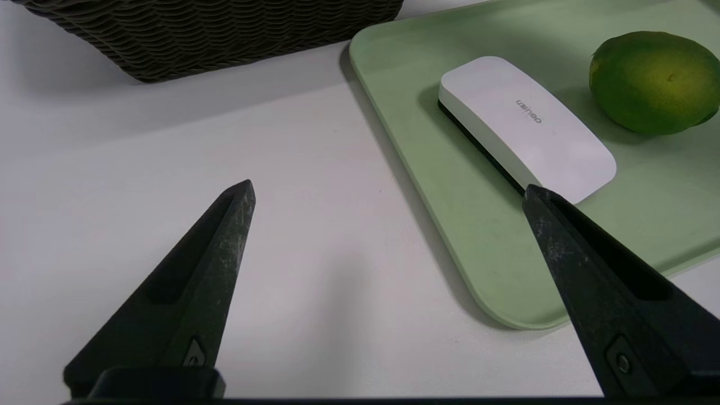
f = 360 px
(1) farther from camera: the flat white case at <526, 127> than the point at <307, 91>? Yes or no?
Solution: no
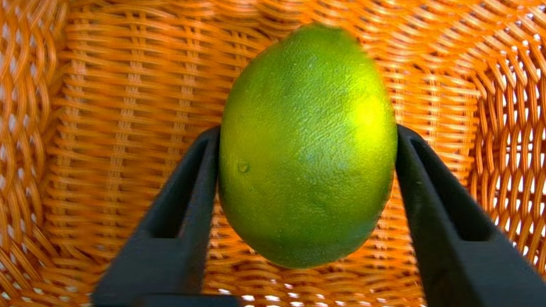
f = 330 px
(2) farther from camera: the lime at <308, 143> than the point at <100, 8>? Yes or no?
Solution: no
